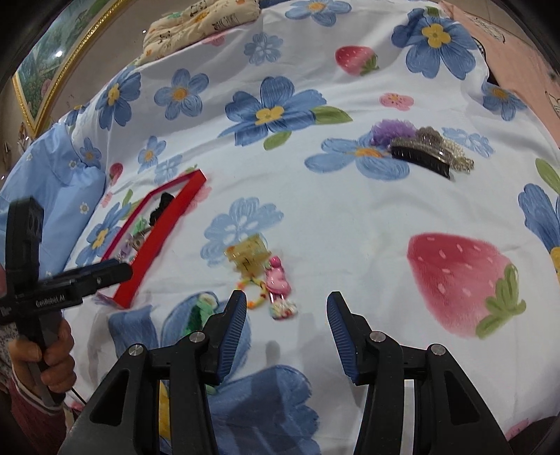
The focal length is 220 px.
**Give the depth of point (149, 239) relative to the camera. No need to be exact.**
11 in.

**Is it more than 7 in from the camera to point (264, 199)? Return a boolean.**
True

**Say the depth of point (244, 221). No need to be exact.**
11 in.

